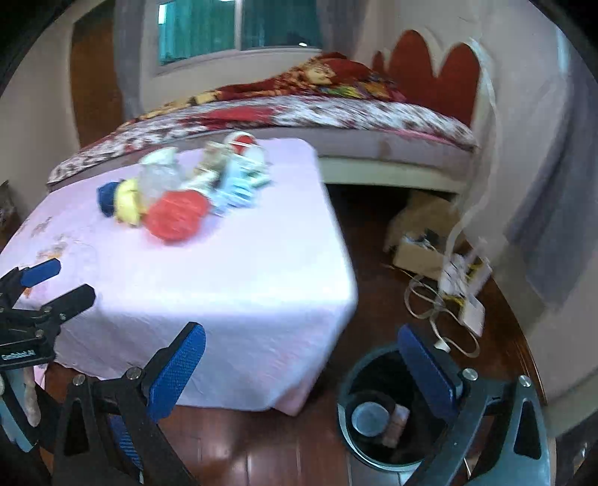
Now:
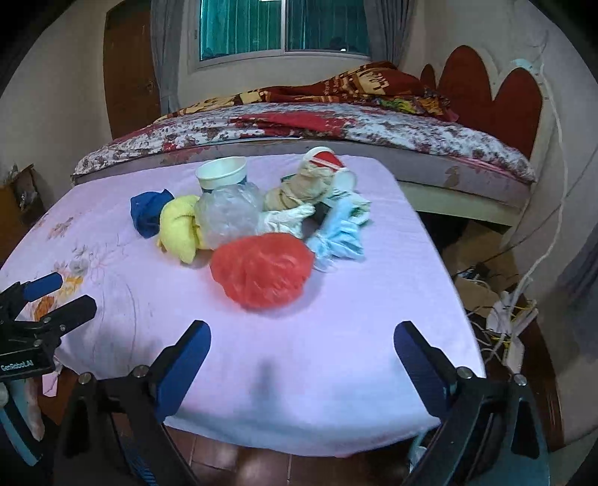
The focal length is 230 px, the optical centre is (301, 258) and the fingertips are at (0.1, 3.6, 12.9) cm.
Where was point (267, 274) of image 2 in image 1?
[171, 212]
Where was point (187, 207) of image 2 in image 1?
[133, 184]
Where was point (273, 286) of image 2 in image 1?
[176, 220]
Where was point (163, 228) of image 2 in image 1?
[117, 201]
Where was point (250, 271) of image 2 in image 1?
[161, 212]
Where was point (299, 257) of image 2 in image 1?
[194, 201]
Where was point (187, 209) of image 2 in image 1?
[132, 186]
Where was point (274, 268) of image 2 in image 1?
[176, 208]
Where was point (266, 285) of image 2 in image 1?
[172, 220]
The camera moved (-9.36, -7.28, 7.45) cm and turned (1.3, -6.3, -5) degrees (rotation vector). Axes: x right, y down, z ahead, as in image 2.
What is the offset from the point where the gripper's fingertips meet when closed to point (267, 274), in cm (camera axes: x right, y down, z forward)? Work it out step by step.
Match in image 1: (171, 212)
Lens distortion: too large to triangulate
Estimated depth ≈ 17.4 cm
Right of the camera = (x - centre x) * depth / focal length = (267 - 301) * 17.4 / 230 = -2.6 cm
Down from the camera = (y - centre y) * depth / focal length = (274 - 258) * 17.4 / 230 = 1.2 cm
Offset = (right, down, depth) - fingertips = (-2.6, 1.2, 17.4) - (0.1, 3.6, 12.9) = (-2.7, -2.4, 4.5) cm
Between the fingers? no
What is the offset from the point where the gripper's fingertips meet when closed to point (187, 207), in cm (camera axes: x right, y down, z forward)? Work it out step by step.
Match in image 1: (133, 184)
Lens distortion: too large to triangulate
Estimated depth ≈ 23.2 cm
Right of the camera ≈ -12.8 cm
Down from the camera ≈ -5.8 cm
Offset = (right, down, depth) - fingertips = (-12.8, -5.8, 23.2) - (0.1, 3.6, 12.9) = (-12.9, -9.4, 10.3) cm
Between the fingers? no
